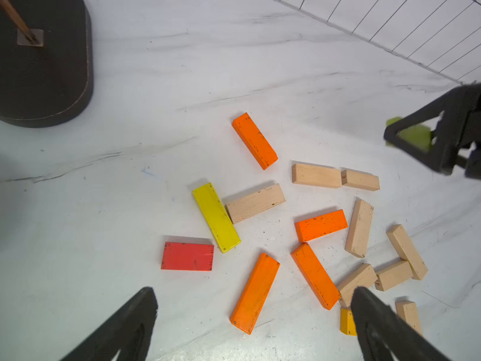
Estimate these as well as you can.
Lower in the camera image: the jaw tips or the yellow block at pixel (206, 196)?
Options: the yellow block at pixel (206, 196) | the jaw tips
the jaw tips
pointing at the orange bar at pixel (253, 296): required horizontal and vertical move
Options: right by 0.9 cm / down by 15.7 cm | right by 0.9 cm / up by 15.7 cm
right by 0.9 cm / down by 15.7 cm
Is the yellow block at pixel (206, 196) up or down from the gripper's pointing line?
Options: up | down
down
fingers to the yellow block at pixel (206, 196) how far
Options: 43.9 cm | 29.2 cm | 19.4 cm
19.4 cm
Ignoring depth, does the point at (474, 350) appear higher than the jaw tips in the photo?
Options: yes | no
no
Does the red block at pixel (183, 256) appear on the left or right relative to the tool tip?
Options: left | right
left
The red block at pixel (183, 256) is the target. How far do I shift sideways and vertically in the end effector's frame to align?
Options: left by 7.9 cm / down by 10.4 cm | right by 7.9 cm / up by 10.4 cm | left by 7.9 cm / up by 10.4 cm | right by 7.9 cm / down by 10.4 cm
left by 7.9 cm / down by 10.4 cm
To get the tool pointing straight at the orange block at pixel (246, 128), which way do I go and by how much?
Left by 0.1 cm / up by 1.2 cm
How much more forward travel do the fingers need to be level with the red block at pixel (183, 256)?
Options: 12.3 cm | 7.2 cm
12.3 cm
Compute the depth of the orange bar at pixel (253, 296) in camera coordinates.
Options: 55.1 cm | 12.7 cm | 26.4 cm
26.4 cm
